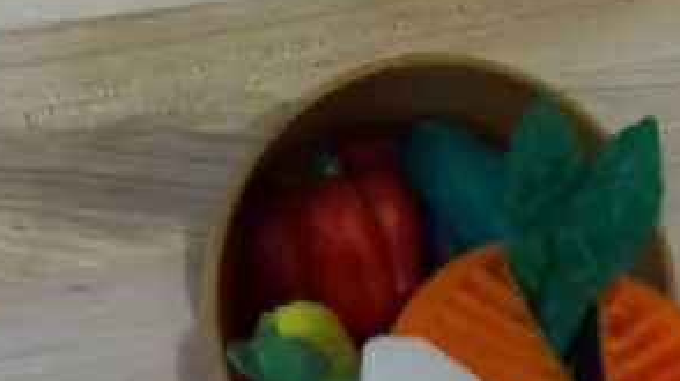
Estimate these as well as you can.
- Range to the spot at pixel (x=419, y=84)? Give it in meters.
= 0.246
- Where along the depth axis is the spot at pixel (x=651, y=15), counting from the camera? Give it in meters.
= 0.374
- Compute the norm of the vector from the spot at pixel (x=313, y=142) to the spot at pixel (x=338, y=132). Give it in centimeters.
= 1.0
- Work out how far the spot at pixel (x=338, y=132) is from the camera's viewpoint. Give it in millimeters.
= 268
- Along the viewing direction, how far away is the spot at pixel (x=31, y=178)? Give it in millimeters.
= 301
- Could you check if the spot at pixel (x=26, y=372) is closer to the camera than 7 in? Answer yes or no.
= no
